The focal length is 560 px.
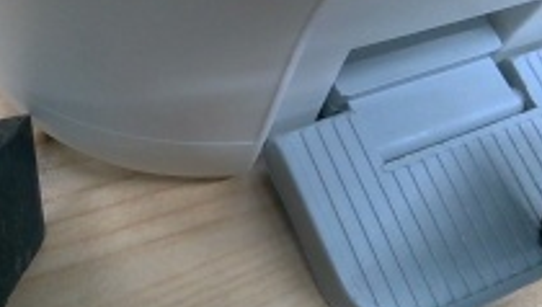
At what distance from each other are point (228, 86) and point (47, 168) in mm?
49

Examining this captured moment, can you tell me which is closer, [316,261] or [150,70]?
[150,70]

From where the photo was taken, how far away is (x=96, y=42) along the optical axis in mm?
66

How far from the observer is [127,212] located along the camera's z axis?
0.339 feet

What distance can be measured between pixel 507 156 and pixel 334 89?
3.5 centimetres

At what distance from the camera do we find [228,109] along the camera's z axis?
7.8cm

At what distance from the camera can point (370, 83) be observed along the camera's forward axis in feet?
0.35

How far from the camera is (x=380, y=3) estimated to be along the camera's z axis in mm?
73

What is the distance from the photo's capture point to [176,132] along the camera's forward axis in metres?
0.08

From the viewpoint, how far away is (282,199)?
0.342 ft

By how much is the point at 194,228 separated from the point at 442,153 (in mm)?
48

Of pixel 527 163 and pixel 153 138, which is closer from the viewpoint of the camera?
pixel 153 138

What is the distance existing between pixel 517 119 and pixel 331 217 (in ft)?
0.14

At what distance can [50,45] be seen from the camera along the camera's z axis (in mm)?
69

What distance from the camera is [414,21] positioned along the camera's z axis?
3.31 inches

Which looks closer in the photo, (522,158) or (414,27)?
(414,27)

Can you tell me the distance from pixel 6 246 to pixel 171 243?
0.03 m

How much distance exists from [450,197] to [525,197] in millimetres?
15

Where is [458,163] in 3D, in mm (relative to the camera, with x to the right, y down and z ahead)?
(34, 2, 105)

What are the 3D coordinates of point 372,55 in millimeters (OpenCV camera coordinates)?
(19, -19, 108)

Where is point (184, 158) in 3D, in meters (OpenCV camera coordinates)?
(-0.014, 0.001, 0.091)
